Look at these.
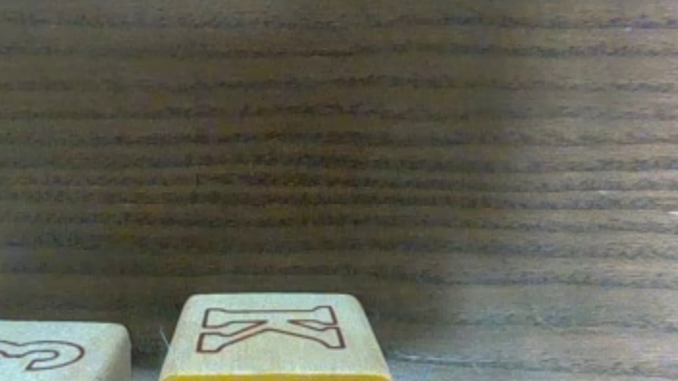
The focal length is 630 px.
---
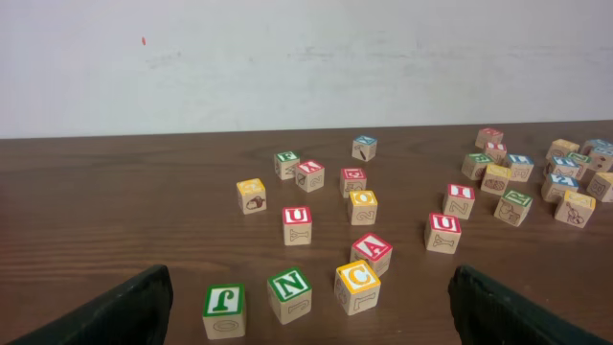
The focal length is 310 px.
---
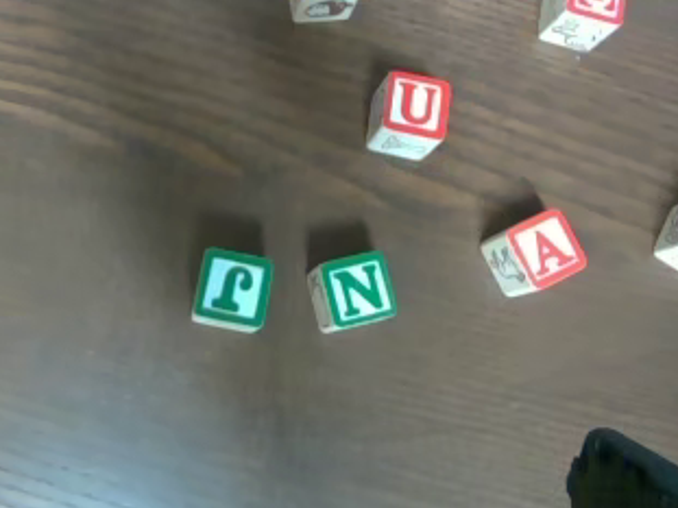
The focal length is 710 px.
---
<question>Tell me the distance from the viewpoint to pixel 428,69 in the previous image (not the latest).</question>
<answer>59.4 centimeters.</answer>
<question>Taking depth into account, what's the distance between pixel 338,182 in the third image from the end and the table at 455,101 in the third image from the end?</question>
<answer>~2.2 centimeters</answer>
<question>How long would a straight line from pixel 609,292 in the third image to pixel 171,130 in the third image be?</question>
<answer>They're about 23.3 centimeters apart.</answer>
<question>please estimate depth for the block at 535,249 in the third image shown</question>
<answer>33.7 centimeters.</answer>
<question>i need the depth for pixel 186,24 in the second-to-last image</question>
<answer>The camera is 51.2 centimeters from pixel 186,24 in the second-to-last image.</answer>
